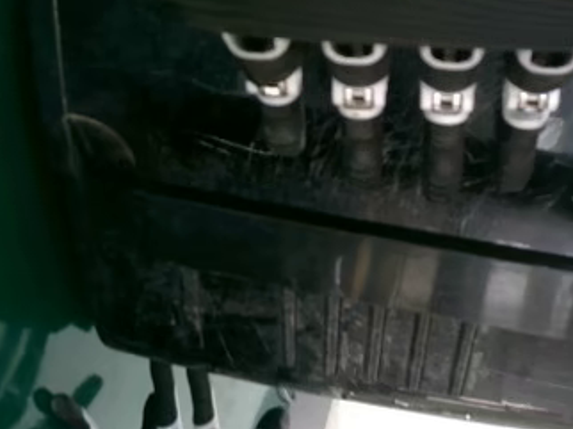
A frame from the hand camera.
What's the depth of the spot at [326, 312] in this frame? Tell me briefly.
The camera is 25.4 cm from the spot at [326, 312].
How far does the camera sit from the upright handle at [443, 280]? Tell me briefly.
Depth: 20.2 cm.
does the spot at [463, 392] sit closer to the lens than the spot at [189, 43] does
No.
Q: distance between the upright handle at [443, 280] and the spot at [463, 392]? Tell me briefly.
I get 8.2 cm.
